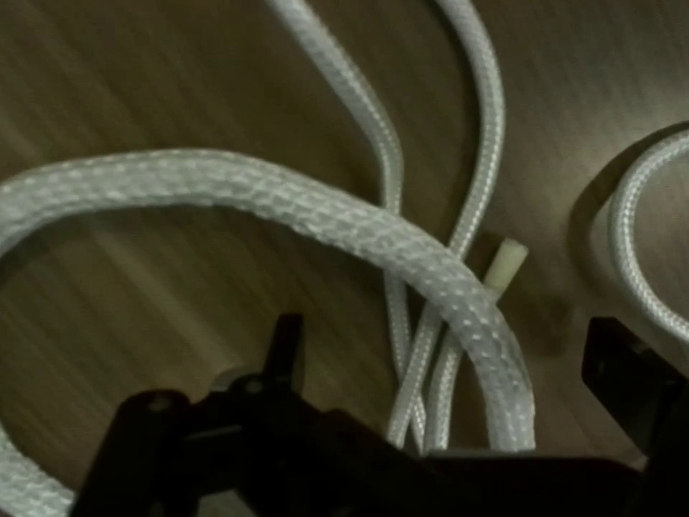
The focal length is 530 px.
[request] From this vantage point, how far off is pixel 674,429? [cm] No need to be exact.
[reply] 9cm.
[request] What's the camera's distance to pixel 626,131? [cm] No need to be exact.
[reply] 14cm.
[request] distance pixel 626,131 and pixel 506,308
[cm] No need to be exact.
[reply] 6cm.
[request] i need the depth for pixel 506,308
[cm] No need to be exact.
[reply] 16cm.
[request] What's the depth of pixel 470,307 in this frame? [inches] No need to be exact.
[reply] 6in.
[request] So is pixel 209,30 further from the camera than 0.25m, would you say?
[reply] No.
